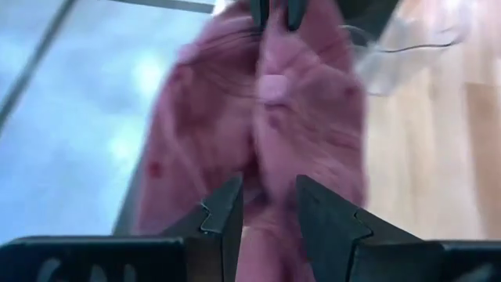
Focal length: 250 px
Self-check: in my camera frame, up or down to aim at the cloth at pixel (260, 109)?
up
How far should I advance the hand so its fingertips are level with the cloth?
47 mm
Relative to my fingertips, how far to the side is the cloth?
left: 6 mm
